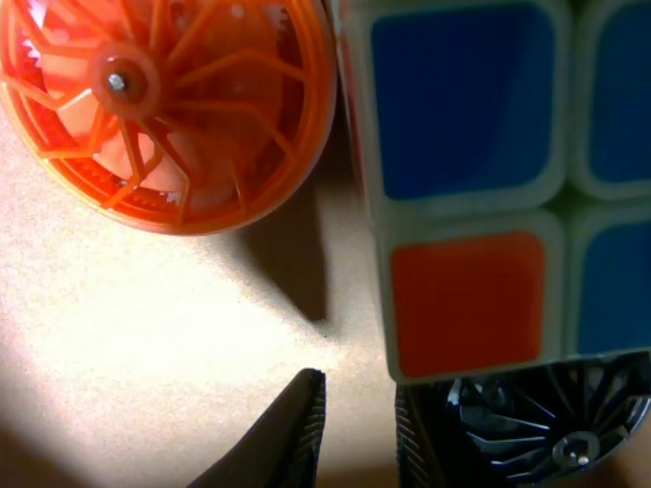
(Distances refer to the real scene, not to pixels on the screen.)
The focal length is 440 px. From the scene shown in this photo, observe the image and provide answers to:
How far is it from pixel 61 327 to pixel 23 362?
0.015 m

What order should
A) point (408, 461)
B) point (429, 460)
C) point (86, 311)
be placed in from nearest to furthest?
1. point (429, 460)
2. point (408, 461)
3. point (86, 311)

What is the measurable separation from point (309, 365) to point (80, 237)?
61 millimetres

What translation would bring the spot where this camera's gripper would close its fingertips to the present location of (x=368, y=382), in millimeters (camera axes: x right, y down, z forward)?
(4, 2, 20)

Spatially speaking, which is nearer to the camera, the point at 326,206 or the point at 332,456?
the point at 326,206

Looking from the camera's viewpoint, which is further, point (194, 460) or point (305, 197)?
point (194, 460)

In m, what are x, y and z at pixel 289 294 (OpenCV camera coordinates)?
(-0.008, 0.012, 0.105)

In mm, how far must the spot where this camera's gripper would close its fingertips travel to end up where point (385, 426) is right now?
31

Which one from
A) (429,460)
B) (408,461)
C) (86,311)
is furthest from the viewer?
(86,311)

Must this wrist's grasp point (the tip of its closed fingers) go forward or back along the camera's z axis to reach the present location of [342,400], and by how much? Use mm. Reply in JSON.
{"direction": "forward", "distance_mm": 22}

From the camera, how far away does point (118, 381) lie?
11.7cm

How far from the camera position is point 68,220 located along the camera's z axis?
101 millimetres

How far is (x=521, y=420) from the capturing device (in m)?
0.101

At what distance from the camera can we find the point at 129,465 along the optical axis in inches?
5.04

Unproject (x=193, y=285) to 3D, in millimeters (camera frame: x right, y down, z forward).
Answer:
(-31, 10, 106)

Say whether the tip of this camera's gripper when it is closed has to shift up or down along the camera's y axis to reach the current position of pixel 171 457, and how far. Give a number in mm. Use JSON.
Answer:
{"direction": "down", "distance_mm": 25}

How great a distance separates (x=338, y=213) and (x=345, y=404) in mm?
53

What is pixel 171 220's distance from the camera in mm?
83

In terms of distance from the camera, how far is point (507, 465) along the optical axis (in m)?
0.103

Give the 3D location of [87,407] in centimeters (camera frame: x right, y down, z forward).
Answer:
(-6.2, 4.3, 12.0)

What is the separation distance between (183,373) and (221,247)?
0.037 m

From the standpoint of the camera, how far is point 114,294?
107mm

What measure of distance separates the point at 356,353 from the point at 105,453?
7.7cm

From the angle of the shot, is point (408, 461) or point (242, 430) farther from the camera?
point (242, 430)

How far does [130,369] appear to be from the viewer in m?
0.115

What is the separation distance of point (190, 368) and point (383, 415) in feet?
0.171

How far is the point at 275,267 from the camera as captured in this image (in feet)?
0.337
